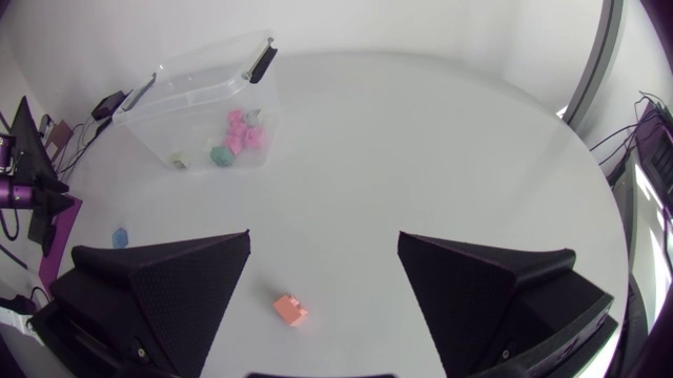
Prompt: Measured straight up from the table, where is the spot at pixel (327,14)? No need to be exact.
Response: Around 0.12 m.

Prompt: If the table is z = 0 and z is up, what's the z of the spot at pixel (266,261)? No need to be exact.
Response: Around 0.00 m.

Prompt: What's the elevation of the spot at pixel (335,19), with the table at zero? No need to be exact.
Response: Around 0.10 m.

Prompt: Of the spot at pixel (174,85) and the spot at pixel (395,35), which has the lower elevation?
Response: The spot at pixel (395,35).

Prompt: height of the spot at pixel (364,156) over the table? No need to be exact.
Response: Around 0.00 m.

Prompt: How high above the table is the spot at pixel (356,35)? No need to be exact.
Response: Around 0.05 m.

